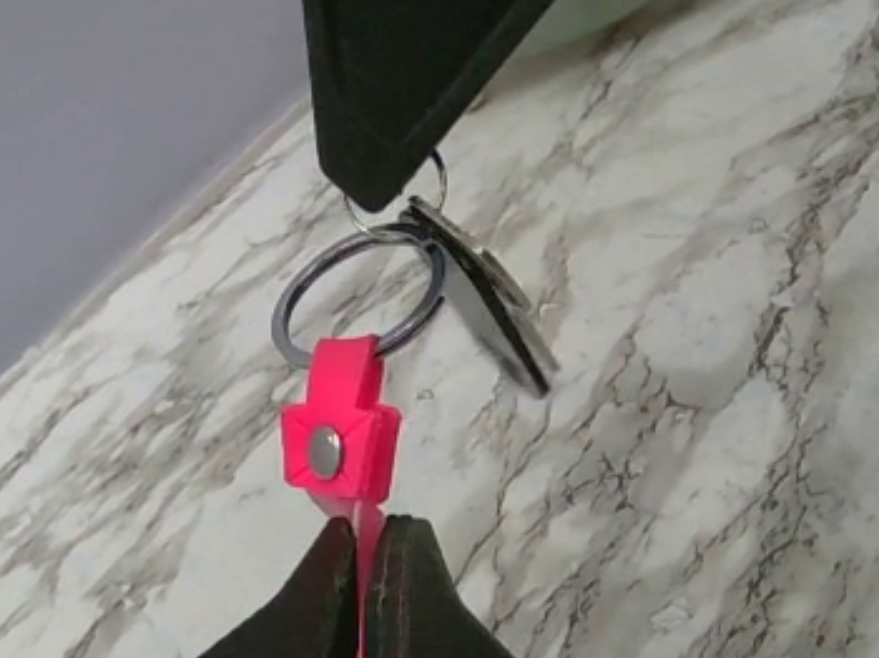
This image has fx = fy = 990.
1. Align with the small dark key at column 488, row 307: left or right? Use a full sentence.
Horizontally, the small dark key at column 488, row 307 is offset from the gripper to the right.
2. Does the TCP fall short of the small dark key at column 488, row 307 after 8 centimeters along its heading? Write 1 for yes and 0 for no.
0
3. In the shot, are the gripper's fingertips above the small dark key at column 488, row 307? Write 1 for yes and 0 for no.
0.
